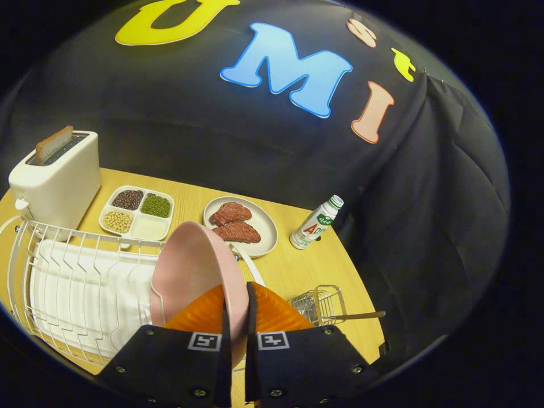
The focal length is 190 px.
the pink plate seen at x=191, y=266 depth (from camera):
7.9in
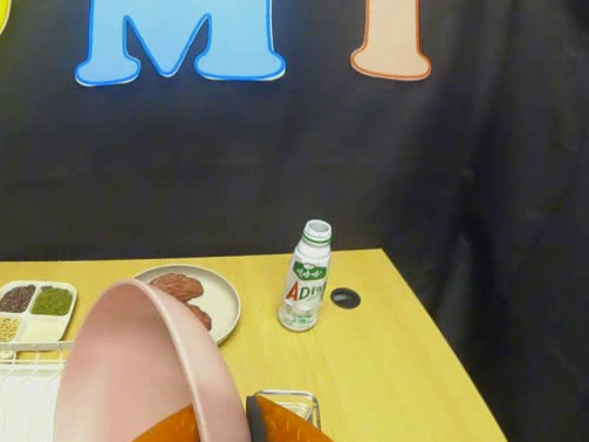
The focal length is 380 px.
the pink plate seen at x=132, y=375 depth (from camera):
7.9in
